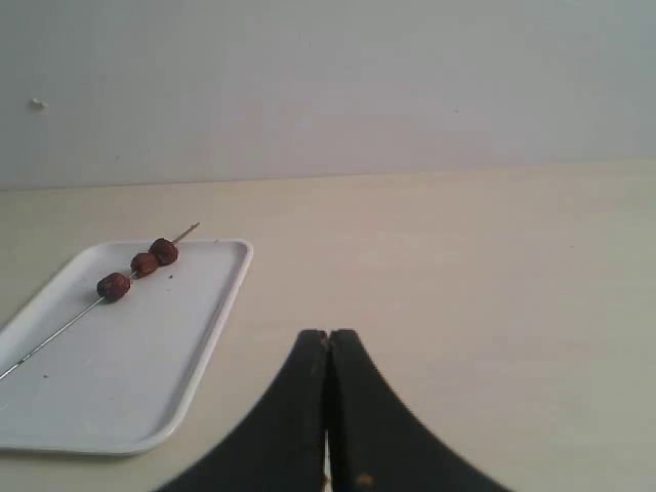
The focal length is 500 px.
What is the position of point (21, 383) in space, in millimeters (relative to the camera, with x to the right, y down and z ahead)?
(-233, 120, 388)

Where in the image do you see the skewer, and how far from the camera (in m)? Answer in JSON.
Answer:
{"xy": [57, 333], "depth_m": 0.438}

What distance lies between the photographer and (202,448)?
32.7 cm

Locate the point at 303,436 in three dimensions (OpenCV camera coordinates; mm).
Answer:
(-3, 31, 74)

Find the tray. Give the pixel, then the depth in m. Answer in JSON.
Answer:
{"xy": [134, 359], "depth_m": 0.404}

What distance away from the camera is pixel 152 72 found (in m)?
0.645

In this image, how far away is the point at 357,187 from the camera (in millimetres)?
652

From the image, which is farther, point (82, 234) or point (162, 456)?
point (82, 234)

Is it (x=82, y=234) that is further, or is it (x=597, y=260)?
(x=82, y=234)

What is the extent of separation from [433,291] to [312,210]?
0.680 ft

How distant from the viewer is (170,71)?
0.641 meters

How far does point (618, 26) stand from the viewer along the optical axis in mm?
554

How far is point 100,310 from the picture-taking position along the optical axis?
46.3 centimetres

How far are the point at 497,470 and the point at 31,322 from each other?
399mm

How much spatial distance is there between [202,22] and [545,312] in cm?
48.8

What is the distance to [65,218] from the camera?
0.644 meters

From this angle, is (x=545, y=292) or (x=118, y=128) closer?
(x=545, y=292)

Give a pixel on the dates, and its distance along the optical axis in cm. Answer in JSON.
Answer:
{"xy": [138, 268], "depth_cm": 50.0}

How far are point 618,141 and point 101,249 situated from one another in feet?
2.046

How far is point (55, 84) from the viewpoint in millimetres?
671
